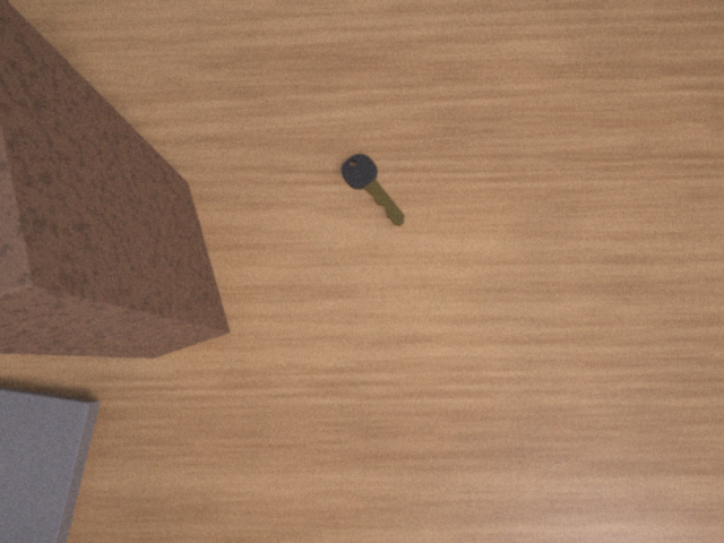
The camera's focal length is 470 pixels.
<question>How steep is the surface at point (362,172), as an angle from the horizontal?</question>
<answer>0°</answer>
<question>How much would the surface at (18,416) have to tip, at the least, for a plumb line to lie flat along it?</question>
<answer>90°</answer>
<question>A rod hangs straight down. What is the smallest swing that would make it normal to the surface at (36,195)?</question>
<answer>90°</answer>
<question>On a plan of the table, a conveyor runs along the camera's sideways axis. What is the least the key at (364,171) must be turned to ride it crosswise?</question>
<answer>33°</answer>
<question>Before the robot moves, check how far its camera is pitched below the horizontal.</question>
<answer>79°</answer>
